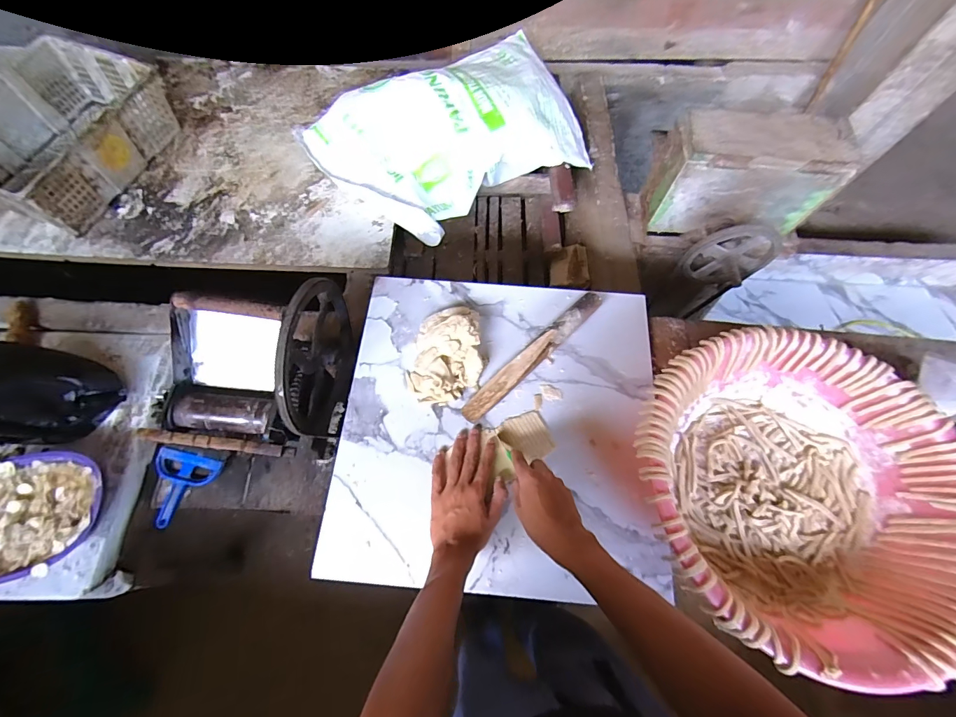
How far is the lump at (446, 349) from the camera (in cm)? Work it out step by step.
Edges: (446, 308), (446, 404)
Physical size ≈ 15.7 cm
Size in pixels = 404 − 308 = 96 px
Focal length ≈ 400 px
Depth = focal length × physical size / size in pixels = 400 × 15.7 / 96 = 65.4 cm
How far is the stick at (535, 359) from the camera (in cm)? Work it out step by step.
Edges: (464, 418), (599, 293)
Physical size ≈ 30.3 cm
Size in pixels = √((599 − 464)² + (418 − 293)²) = 184 px
Depth = focal length × physical size / size in pixels = 400 × 30.3 / 184 = 65.9 cm
